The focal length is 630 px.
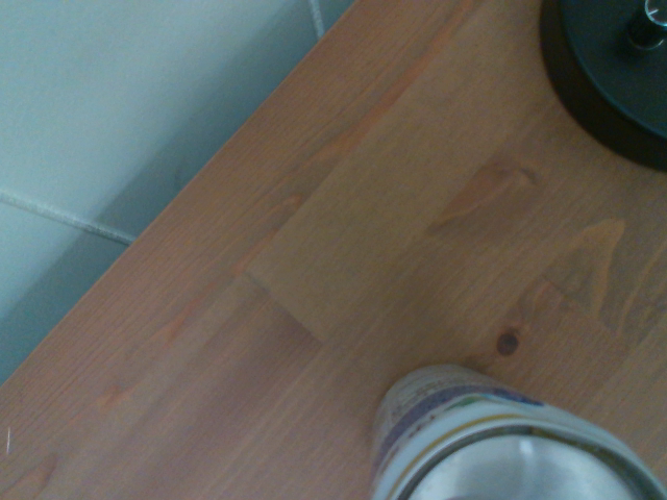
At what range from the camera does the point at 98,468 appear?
31.8 cm

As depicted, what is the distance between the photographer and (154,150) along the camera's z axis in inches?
16.98

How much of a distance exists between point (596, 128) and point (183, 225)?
0.214 m

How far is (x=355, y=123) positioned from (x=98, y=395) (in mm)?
192

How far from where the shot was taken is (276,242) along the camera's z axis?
1.073 ft

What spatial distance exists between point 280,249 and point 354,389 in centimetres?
8.0

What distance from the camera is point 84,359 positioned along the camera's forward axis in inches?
12.90

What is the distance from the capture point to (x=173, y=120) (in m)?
0.423

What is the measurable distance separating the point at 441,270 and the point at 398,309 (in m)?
0.029

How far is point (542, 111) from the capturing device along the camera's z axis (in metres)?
0.326

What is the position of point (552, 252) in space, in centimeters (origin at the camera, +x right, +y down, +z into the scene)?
(10.8, 0.4, 31.5)

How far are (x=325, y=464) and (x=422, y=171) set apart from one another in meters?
0.154

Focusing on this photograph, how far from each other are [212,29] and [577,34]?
0.690 ft

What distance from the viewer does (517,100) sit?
32.7 centimetres

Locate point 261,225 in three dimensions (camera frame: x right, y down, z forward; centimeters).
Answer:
(-3.9, -1.0, 32.9)

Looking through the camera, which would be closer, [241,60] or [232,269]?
[232,269]

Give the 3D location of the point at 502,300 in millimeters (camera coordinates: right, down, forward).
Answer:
(83, 28, 314)

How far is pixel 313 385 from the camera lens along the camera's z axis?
31.6 centimetres

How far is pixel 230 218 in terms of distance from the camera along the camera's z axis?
33.1 centimetres

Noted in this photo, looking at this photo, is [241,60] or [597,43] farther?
[241,60]

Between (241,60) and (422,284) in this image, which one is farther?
(241,60)
